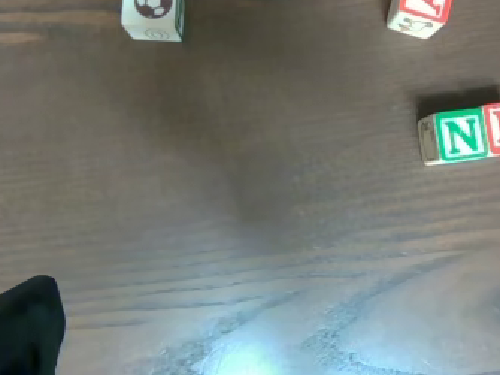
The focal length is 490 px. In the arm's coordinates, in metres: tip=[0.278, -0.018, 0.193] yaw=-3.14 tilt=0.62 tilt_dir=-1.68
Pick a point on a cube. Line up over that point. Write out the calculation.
Cube: at (151, 14)
Going straight down, the gripper lands at: (263, 240)
Gap right in the picture ≈ -0.067 m
Gap up in the picture ≈ 0.127 m
Picture right, in the arm's axes = (cos(yaw), sin(yaw)) = (cos(-3.14), sin(-3.14)) = (-1.000, -0.002)
Picture up, in the arm's axes = (-sin(yaw), cos(yaw)) = (0.002, -1.000)
Move = gap right * picture right + gap up * picture up = -0.067 * (-1.000, -0.002) + 0.127 * (0.002, -1.000) = (0.067, -0.127) m
New position = tip + move = (0.278, -0.018) + (0.067, -0.127) = (0.345, -0.145) m
Length of the move = sqrt(0.067^2 + (-0.127)^2) = 0.144 m
Lined up already (within 0.02 m)? 0.144 >= 0.02, so no
